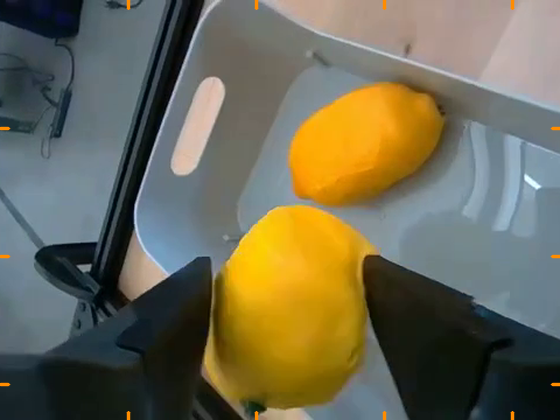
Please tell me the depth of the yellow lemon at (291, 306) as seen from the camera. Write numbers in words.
nine centimetres

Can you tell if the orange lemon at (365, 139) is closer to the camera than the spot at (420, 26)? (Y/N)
Y

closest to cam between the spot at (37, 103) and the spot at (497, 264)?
the spot at (497, 264)

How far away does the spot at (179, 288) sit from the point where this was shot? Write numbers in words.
eight centimetres

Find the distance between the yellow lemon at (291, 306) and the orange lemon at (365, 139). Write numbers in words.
ten centimetres

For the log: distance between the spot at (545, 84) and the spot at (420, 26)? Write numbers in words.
seven centimetres

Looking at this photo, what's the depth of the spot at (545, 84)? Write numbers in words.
eighteen centimetres

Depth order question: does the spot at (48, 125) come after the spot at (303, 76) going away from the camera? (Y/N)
Y

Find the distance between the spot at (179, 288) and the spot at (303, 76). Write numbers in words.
nineteen centimetres

